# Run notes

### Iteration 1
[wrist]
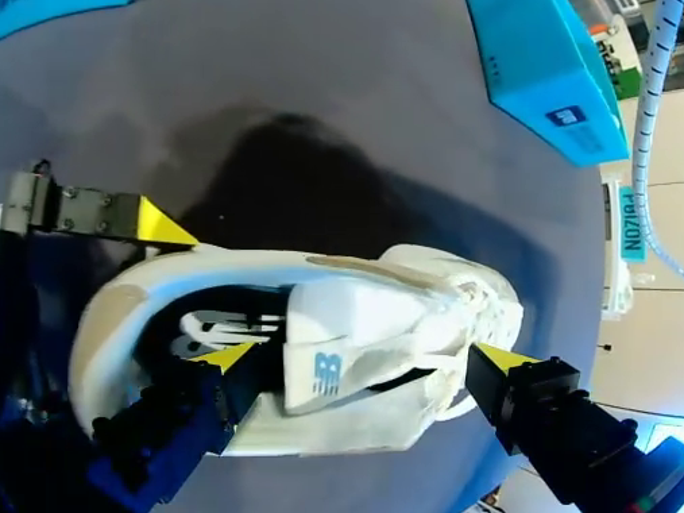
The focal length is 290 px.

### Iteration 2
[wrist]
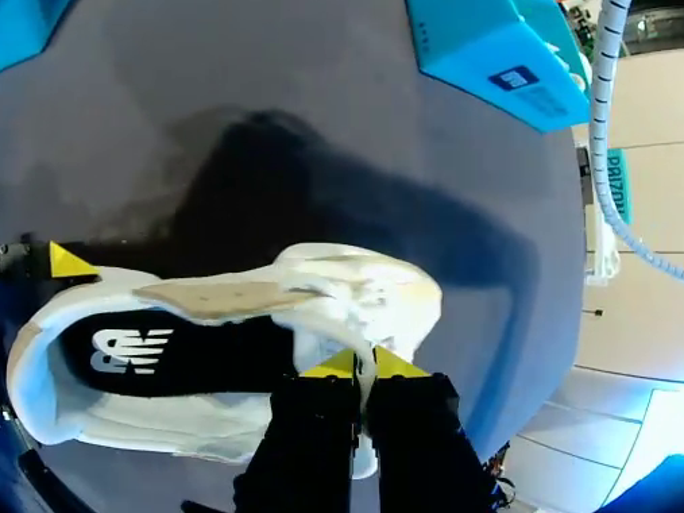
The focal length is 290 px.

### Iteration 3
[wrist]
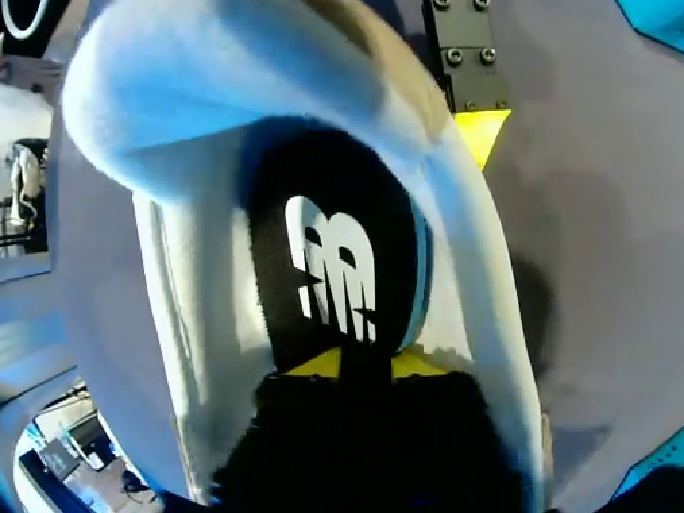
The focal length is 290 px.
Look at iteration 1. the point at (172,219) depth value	15.2cm
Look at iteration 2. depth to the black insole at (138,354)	13.0cm
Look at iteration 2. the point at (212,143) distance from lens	18.1cm
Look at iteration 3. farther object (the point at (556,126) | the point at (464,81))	the point at (556,126)
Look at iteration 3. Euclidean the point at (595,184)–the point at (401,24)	13.4cm
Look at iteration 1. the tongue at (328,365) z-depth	10.9cm
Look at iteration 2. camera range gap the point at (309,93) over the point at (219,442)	7.6cm
